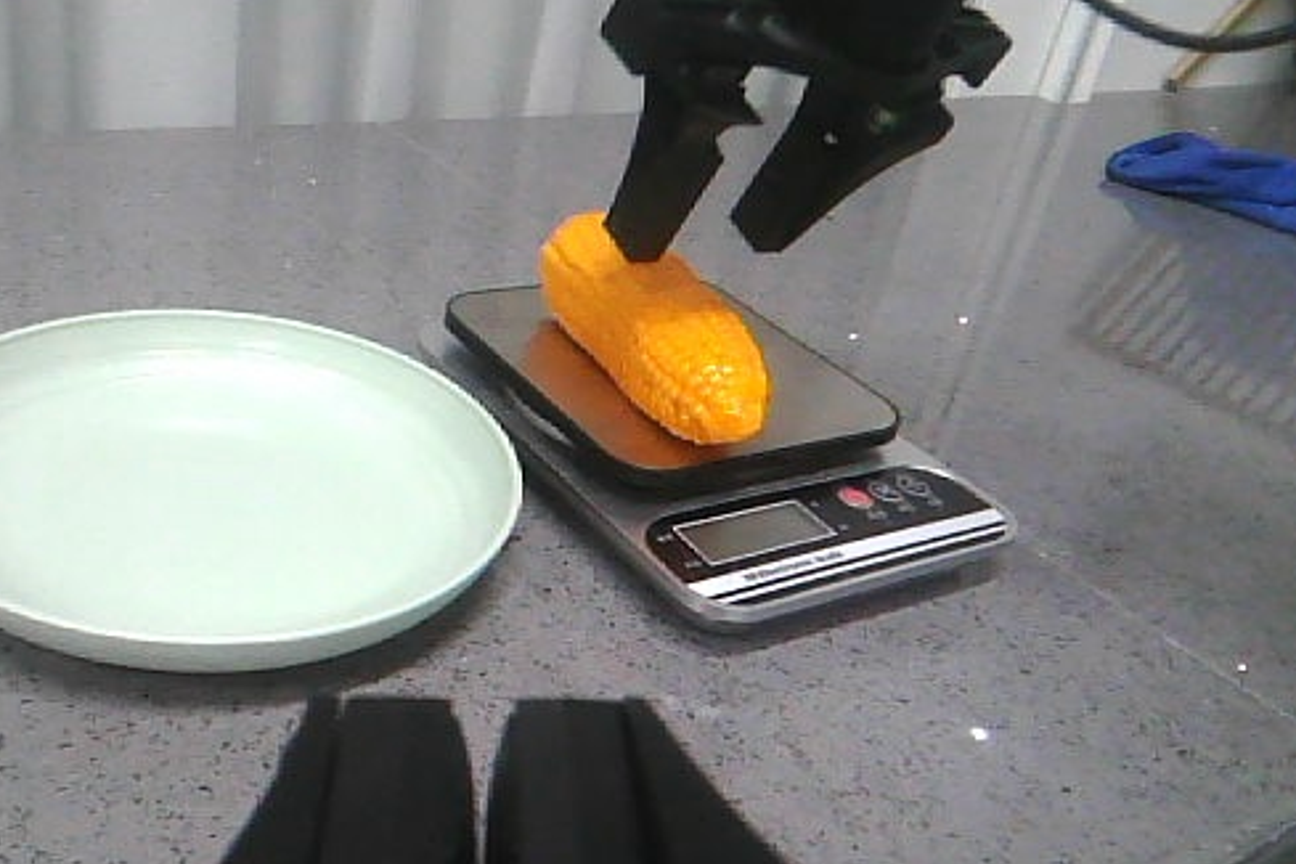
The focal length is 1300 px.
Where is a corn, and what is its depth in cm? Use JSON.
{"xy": [674, 345], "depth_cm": 43.2}
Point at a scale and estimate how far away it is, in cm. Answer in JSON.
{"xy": [814, 512], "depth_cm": 44.0}
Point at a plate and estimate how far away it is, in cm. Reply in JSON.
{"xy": [155, 491], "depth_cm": 42.2}
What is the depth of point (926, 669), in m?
0.41
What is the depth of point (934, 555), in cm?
43.2
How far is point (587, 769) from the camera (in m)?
0.10
